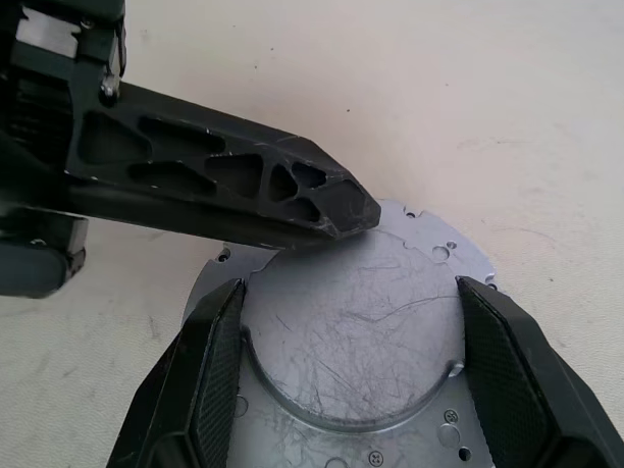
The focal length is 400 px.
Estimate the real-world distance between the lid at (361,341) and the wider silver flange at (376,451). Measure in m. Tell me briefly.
Close to 0.023 meters.
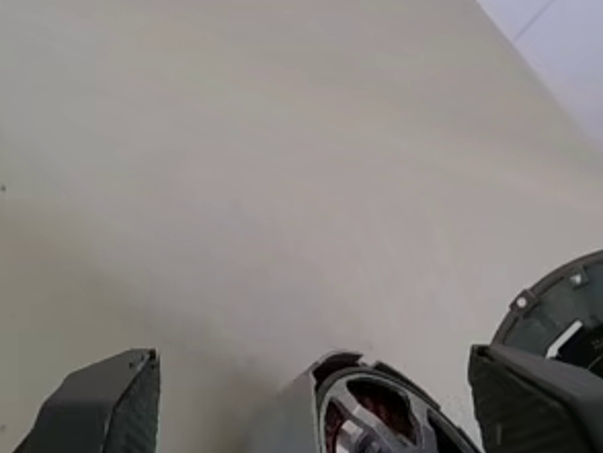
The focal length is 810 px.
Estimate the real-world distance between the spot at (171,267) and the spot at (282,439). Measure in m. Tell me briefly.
Close to 0.070 meters.
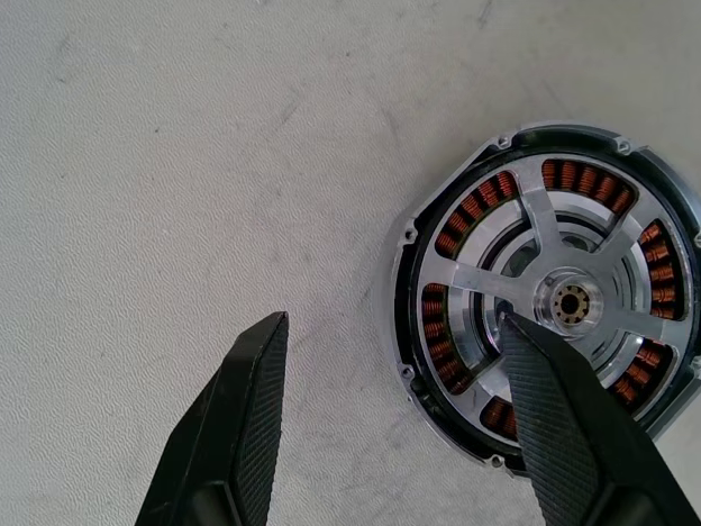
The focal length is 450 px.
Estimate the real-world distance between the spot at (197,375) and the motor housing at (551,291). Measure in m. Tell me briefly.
Close to 0.101 meters.
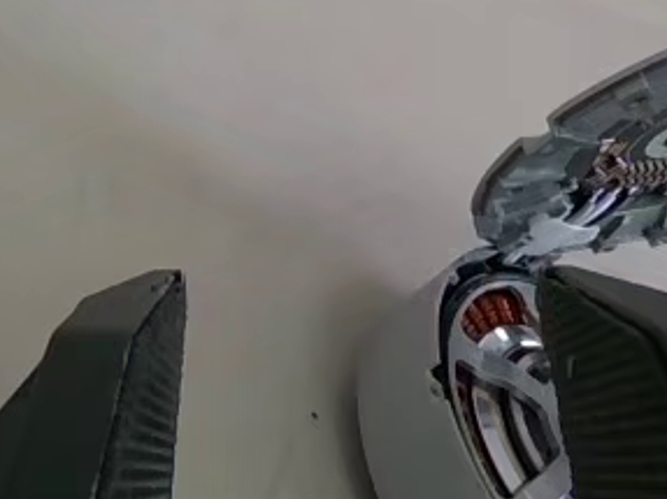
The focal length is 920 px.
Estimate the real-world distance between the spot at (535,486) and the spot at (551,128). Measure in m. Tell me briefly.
Close to 0.068 meters.
